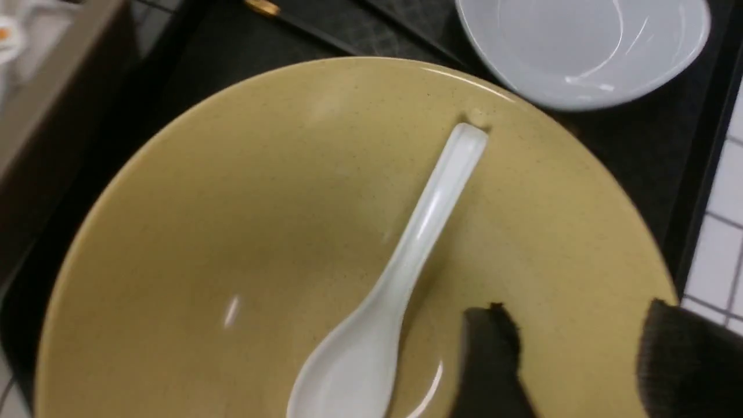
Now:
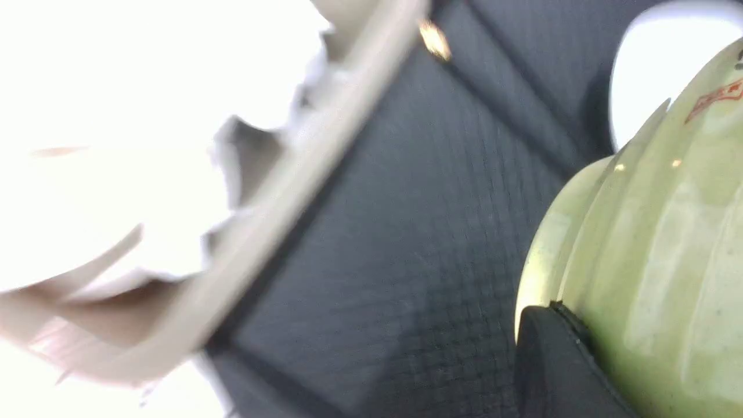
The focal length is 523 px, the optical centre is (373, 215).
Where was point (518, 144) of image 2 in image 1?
hidden
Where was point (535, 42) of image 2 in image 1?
out of view
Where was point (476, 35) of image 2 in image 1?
out of view
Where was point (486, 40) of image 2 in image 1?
out of view
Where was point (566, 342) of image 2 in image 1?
on the gripper
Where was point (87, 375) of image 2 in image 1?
out of view
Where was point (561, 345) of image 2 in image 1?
on the gripper
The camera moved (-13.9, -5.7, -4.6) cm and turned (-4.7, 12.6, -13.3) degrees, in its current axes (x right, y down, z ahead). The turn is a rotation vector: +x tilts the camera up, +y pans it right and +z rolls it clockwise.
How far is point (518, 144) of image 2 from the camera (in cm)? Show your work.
Same point in image 1: hidden, so can't triangulate
Estimated depth ≈ 34.0 cm
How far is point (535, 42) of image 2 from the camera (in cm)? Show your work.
Same point in image 1: out of view, so can't triangulate
Estimated depth ≈ 35.0 cm
